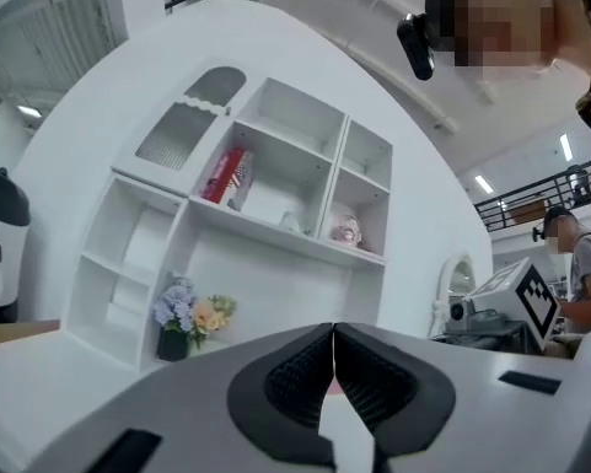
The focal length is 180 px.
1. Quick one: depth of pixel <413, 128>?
136.8 cm.
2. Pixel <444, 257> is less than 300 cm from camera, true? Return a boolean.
True
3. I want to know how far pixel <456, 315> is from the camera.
13.8 cm.
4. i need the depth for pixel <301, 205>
86.6 cm.
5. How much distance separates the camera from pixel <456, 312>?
13.9 cm.
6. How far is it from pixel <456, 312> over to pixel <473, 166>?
684.5 cm.
